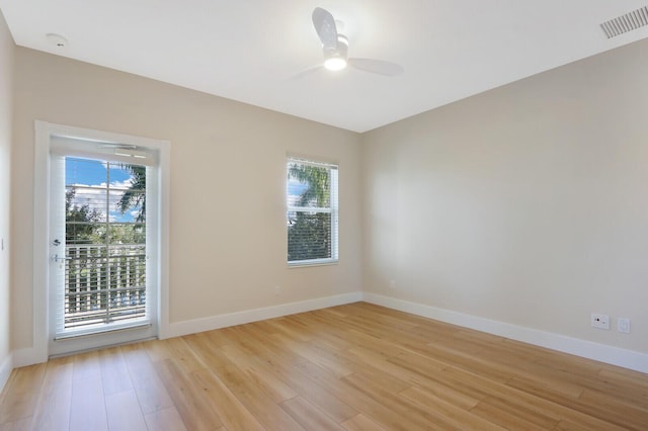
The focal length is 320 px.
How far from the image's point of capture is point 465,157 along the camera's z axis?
377 centimetres

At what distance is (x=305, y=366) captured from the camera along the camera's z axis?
2.68m

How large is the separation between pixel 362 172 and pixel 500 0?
3.15 metres

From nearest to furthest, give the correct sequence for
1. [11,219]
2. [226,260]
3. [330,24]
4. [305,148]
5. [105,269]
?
[330,24] → [11,219] → [105,269] → [226,260] → [305,148]

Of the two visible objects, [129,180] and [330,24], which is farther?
[129,180]

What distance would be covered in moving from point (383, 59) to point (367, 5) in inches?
29.7

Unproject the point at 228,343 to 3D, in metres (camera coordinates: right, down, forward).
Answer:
(-0.95, 1.27, 3.20)

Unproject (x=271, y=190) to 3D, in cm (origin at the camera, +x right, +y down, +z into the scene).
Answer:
(-67, -32, 414)

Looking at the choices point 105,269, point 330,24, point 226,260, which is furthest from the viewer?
point 226,260

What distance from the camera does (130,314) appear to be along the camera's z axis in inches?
127

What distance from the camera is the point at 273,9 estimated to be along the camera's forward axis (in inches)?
86.8

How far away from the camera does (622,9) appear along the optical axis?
2.20 m

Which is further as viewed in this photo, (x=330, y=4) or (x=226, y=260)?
(x=226, y=260)

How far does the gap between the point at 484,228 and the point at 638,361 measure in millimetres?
1604

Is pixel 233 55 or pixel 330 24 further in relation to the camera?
pixel 233 55

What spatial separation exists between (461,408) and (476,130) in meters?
2.85

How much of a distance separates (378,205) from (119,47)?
11.6 ft

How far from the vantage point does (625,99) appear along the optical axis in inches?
105

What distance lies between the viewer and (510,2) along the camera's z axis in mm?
2137

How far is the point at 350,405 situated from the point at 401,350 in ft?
3.51

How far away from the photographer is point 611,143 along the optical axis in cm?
273

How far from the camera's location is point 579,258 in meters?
2.88

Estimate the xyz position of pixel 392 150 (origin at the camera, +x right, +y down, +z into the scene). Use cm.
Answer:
(98, -94, 463)
